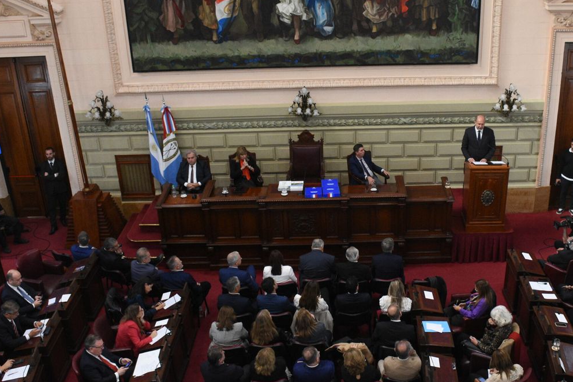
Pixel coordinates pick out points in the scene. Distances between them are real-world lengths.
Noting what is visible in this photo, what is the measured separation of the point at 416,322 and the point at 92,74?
7.52 meters

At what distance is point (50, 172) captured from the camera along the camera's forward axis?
494 inches

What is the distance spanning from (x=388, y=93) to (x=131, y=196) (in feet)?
17.4

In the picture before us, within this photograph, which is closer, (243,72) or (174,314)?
(174,314)

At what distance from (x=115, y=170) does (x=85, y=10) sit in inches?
118

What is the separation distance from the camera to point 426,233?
1066 centimetres

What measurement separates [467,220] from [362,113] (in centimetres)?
282

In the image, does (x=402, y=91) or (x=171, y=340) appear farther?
(x=402, y=91)

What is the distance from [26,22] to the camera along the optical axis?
38.8ft

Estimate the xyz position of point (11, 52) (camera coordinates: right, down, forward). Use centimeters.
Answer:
(-488, -248, 1209)

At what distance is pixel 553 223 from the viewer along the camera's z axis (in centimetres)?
1194

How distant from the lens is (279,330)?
27.1 feet

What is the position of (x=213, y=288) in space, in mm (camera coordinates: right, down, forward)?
(-1157, 1560, 10704)

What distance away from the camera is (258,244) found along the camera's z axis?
10.9 metres

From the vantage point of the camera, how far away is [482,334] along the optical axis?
8.28 meters

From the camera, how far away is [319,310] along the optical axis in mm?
8088

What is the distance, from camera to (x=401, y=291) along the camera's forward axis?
8.06 meters

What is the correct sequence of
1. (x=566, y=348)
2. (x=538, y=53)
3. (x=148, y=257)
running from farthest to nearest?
(x=538, y=53) > (x=148, y=257) > (x=566, y=348)

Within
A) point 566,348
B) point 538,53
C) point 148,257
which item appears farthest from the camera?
point 538,53

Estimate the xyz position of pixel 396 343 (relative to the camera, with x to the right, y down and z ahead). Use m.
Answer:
(1.20, 1.67, 7.13)

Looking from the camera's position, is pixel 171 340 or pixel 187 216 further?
pixel 187 216

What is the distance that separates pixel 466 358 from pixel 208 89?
676 centimetres

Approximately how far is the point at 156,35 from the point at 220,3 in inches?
50.6
